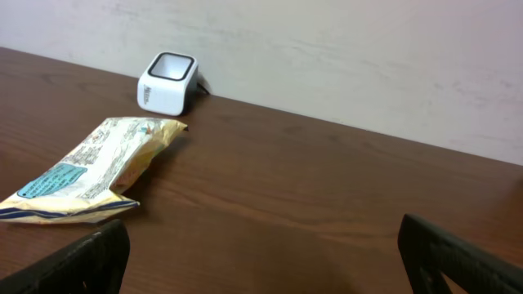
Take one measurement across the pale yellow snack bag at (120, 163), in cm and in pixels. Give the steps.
Physical size: about 19.4 cm
Endpoints: (45, 223), (175, 120)
Size in pixels = sqrt((175 - 45)^2 + (223 - 120)^2) = 166 px
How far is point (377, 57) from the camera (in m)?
0.539
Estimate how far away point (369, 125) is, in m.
0.610
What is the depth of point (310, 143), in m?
0.512
